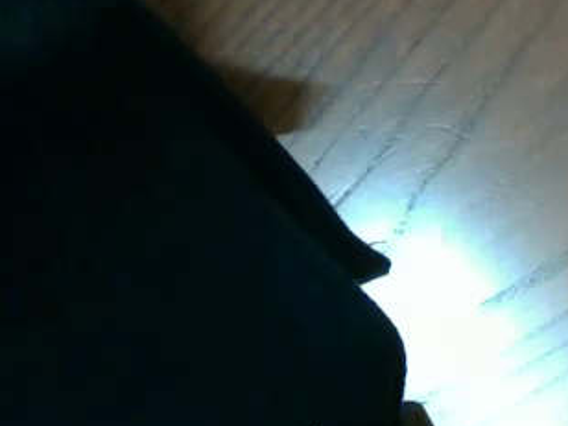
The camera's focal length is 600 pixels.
From where the picture was taken, the point at (21, 295) is about 18.2 cm away.
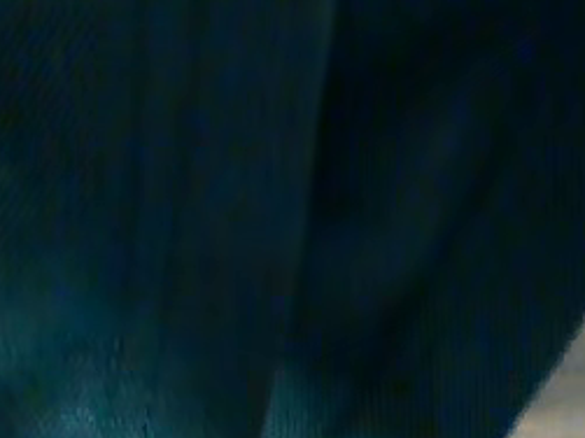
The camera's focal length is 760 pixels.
From where the picture was taken, the point at (108, 408) is about 10.0 cm away.
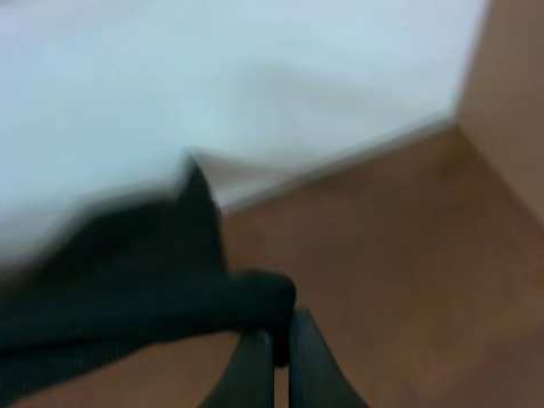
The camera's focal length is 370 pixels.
From where the picture was taken, the point at (49, 124) is about 38.8 cm away.
